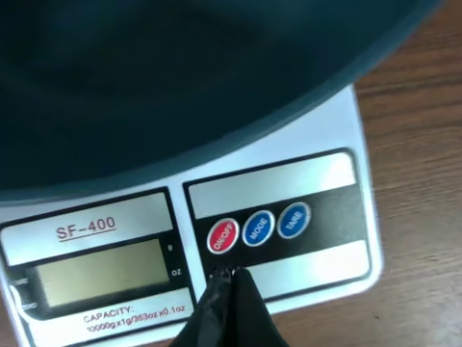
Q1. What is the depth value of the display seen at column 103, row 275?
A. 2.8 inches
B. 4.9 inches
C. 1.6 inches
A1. B

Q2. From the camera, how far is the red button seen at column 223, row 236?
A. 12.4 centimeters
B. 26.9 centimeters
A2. A

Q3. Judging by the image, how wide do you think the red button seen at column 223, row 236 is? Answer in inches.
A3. 0.4 inches.

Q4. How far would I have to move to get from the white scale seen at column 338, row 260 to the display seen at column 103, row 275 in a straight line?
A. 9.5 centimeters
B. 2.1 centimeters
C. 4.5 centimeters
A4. A

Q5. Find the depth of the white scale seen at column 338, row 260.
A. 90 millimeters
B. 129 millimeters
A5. B

